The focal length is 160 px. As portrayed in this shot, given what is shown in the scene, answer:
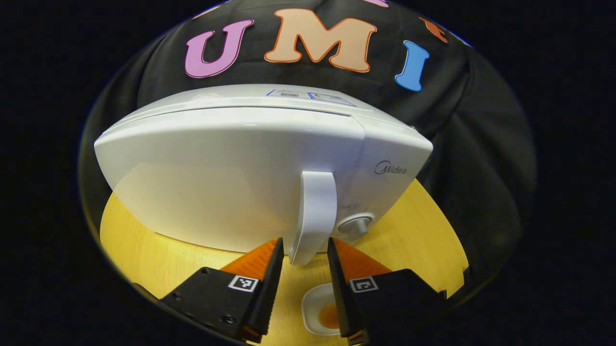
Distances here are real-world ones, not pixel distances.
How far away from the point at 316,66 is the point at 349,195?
1.485 ft

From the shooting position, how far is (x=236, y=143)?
0.077 metres

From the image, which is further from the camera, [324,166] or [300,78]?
[300,78]

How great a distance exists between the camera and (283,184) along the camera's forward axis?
0.102 m

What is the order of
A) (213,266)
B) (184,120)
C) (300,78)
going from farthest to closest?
(300,78)
(213,266)
(184,120)

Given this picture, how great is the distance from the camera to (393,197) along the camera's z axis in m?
0.126

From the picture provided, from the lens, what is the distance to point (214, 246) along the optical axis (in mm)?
181

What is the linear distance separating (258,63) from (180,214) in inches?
19.23

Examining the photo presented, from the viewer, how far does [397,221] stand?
0.984ft

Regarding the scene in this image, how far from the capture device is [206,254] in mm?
180

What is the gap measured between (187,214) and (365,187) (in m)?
0.177

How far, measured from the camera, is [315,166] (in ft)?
0.308

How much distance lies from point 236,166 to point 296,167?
3.8 cm

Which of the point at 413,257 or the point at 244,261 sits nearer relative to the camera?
the point at 244,261

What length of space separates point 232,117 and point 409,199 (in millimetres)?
455

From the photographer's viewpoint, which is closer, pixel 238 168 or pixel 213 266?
pixel 238 168

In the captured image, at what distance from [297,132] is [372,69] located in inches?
19.71

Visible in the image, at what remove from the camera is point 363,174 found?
0.102m

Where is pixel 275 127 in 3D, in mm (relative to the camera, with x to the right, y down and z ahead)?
(-17, -28, 74)

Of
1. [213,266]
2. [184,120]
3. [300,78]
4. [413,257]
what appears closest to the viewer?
[184,120]

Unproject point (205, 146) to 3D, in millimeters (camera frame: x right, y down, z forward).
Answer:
(-61, -20, 76)

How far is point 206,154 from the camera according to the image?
0.262ft

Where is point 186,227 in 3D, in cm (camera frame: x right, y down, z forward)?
(-15.9, 7.6, 14.2)
